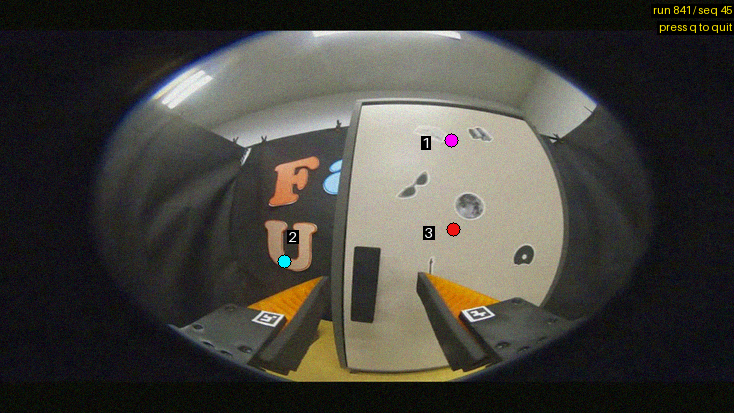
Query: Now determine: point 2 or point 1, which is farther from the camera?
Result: That would be point 2.
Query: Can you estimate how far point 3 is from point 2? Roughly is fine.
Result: approx 32 inches
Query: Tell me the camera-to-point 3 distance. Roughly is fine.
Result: It's roughly 10 inches from the lens.
